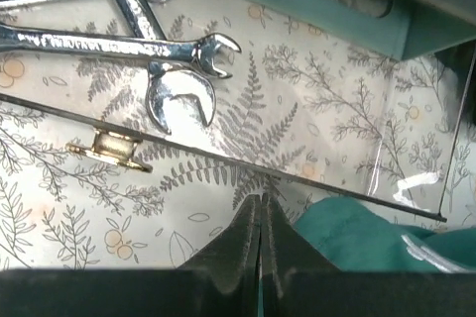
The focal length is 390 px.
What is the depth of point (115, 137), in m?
0.175
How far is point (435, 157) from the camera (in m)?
0.287
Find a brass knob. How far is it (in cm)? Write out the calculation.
Position in the image: (113, 149)
Edges: (107, 162), (115, 133)
Apparent size = √((115 − 107)² + (162 − 133)²) = 30 px
Physical size ≈ 1.4 cm
Depth = focal length × physical size ÷ apparent size = 390 × 1.4 ÷ 30 = 18.2 cm
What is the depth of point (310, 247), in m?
0.093
